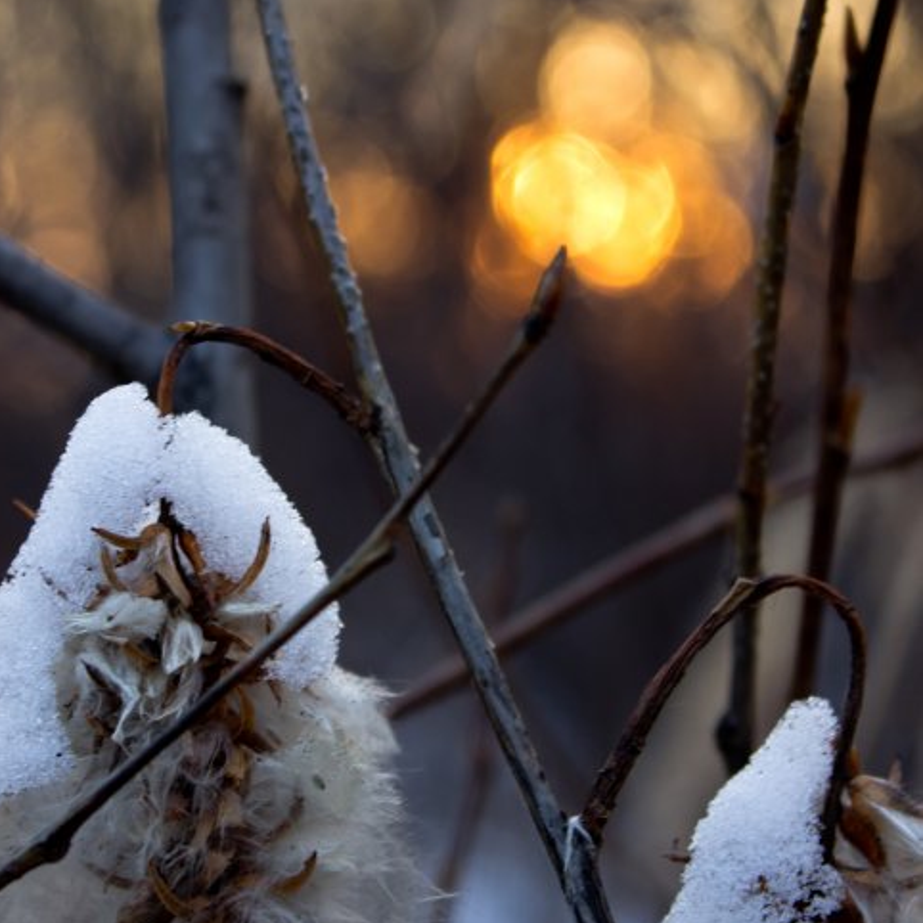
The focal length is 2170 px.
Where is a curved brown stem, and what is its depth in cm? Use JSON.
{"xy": [680, 667], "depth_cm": 19.4}
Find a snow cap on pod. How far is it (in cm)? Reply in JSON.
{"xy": [69, 575], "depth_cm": 20.5}
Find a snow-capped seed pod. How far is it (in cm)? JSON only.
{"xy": [192, 818], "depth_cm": 20.1}
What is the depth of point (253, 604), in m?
0.200
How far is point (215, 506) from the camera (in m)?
0.205
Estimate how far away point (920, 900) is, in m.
0.203
